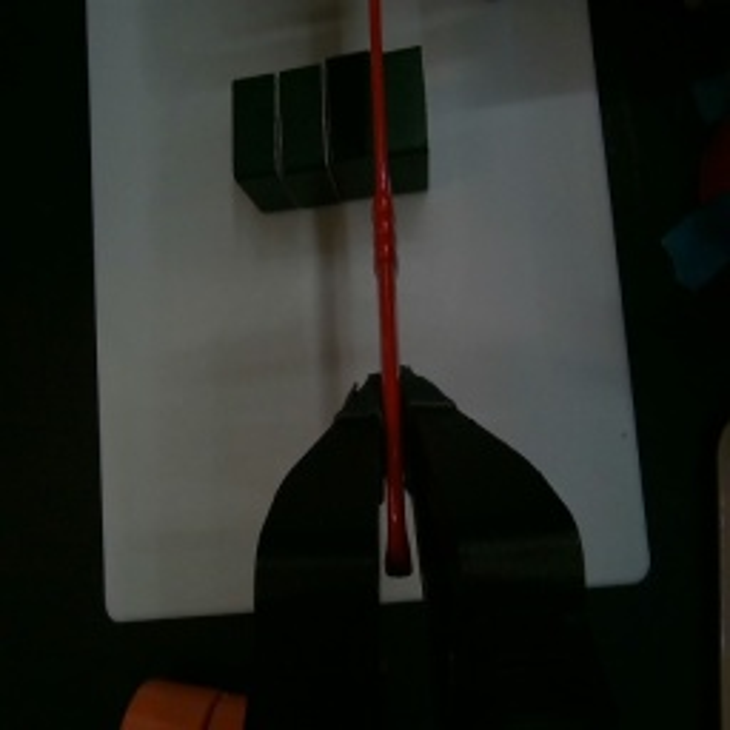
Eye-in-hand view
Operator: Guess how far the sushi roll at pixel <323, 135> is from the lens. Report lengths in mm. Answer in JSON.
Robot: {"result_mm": 197}
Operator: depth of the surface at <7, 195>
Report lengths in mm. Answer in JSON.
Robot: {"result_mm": 257}
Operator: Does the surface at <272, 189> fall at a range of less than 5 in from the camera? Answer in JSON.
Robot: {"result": false}
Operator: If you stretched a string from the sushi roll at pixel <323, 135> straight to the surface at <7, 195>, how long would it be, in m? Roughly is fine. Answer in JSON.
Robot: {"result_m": 0.20}
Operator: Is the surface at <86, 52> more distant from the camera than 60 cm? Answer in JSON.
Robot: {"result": false}
